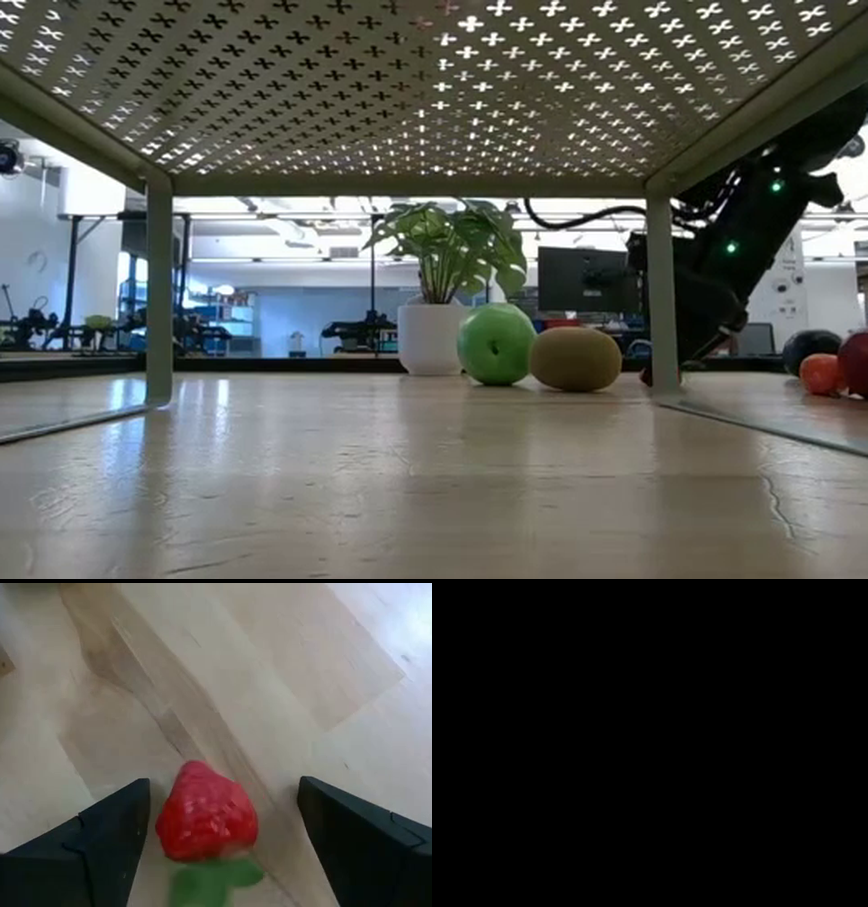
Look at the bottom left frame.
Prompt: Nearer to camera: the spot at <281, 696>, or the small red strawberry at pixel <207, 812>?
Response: The small red strawberry at pixel <207, 812> is closer.

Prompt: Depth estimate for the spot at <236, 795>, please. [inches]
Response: It's about 3.6 in away.

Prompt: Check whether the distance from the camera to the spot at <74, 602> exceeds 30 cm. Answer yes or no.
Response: no

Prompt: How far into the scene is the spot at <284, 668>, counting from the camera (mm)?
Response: I'd say 119 mm.

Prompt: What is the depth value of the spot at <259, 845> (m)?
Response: Estimated at 0.106 m.

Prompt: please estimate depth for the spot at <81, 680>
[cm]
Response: I'd say 11.5 cm.

